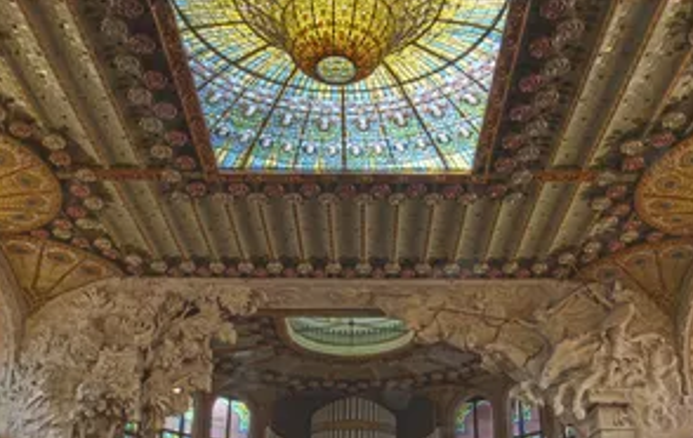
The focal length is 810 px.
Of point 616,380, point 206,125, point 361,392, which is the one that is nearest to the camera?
point 206,125

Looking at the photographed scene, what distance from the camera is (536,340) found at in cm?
1860

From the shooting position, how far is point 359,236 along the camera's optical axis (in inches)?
701

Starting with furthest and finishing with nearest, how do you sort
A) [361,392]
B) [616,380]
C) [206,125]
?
[361,392]
[616,380]
[206,125]

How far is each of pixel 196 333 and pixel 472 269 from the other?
6.67 m

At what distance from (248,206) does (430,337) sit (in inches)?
212

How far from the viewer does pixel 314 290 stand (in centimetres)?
1906

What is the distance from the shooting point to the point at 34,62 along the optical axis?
12.5m

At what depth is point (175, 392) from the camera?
63.4 ft

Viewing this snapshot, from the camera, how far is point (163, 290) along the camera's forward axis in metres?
19.2

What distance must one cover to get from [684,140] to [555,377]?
6482 millimetres

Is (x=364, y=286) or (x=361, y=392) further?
(x=361, y=392)

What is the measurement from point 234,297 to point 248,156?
5147 mm

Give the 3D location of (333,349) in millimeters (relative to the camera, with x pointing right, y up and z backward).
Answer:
(-413, -4214, -25564)

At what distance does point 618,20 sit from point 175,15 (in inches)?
241

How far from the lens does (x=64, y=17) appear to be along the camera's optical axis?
11685mm

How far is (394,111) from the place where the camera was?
14071mm

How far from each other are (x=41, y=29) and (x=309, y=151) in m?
5.06

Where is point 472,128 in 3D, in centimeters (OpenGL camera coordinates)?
(219, 152, -1439)

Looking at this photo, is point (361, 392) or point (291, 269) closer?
point (291, 269)

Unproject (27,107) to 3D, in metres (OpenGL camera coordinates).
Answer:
(-5.10, 1.73, -13.35)

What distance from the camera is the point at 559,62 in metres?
12.3

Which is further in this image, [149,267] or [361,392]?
[361,392]
